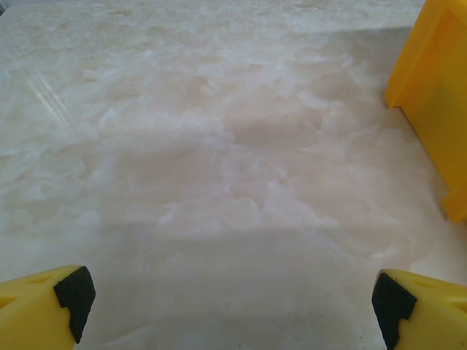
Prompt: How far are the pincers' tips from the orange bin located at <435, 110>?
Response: 0.161 m.

